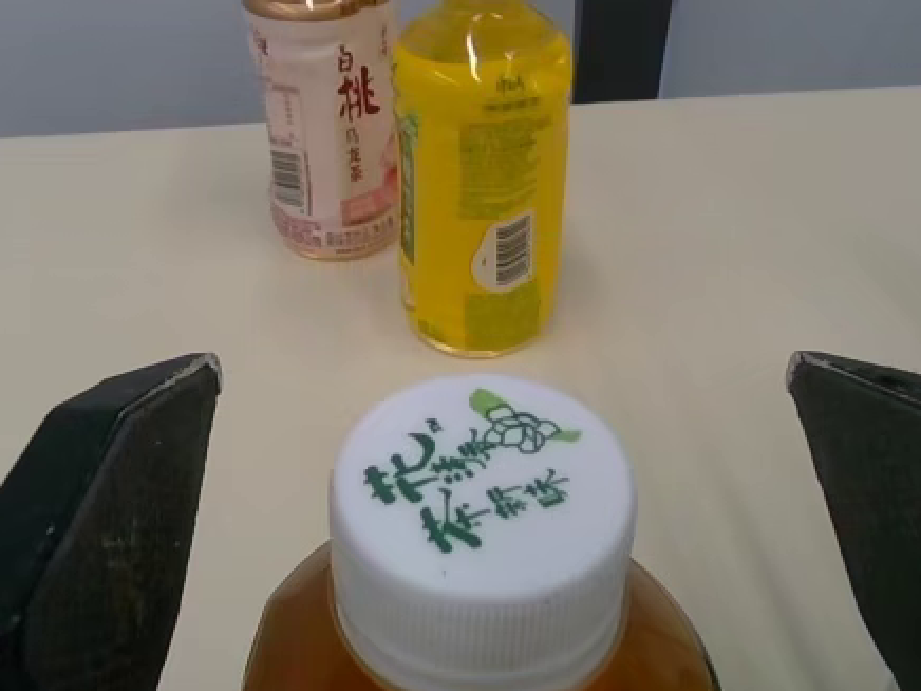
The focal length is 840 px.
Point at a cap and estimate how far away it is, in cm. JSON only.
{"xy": [484, 495], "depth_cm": 7.5}
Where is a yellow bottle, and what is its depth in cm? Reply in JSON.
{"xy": [480, 66], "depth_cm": 25.7}
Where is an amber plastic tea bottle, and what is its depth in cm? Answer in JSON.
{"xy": [320, 5], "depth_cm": 31.2}
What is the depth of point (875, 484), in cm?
8.2
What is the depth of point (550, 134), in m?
0.273
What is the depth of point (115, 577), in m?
0.068
